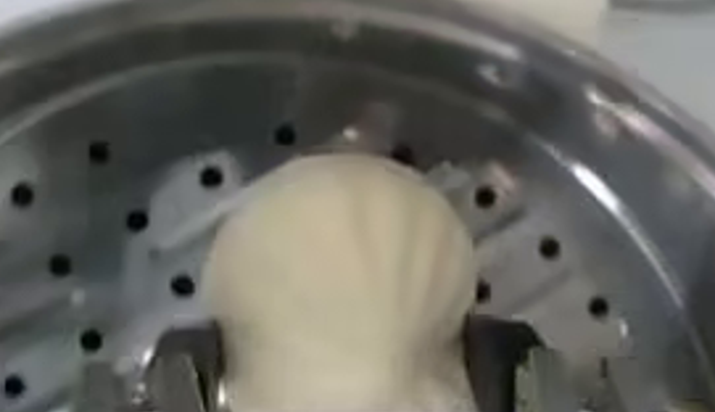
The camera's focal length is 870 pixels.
* **range offset the spot at x=663, y=80 behind the spot at x=515, y=202:** 6.5 inches
* **distance from camera to the spot at x=170, y=96:** 9.4 inches
* **spatial distance the spot at x=515, y=202 to the spot at x=170, y=96:** 4.1 inches
* **depth at the spot at x=46, y=194:** 9.6 inches
* **Distance (the spot at x=91, y=83, the spot at x=587, y=17):** 5.1 inches
* **depth of the spot at x=85, y=194:** 9.6 inches
* **the spot at x=587, y=17 z distance from camera:** 8.3 inches
* **depth at the spot at x=91, y=83:** 9.0 inches
